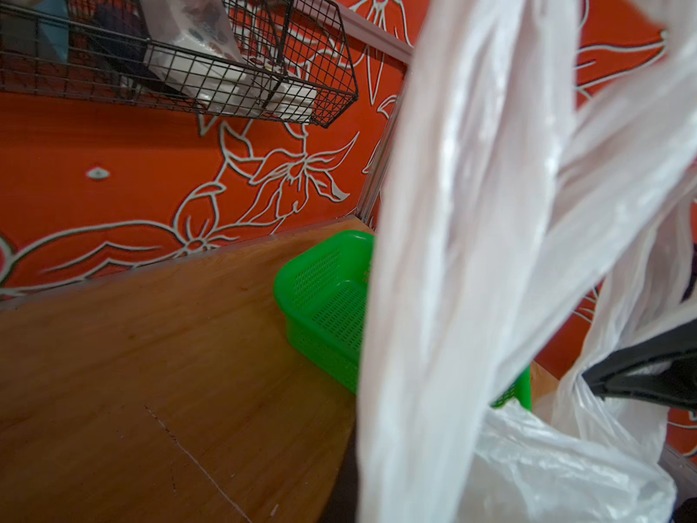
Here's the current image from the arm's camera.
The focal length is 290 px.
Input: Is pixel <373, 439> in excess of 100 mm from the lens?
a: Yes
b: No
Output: b
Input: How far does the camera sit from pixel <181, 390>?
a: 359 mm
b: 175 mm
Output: a
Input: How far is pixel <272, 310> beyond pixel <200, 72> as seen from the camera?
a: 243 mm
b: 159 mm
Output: a
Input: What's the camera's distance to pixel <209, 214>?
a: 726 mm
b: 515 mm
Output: b
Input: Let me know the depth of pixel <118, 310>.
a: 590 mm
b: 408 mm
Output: b
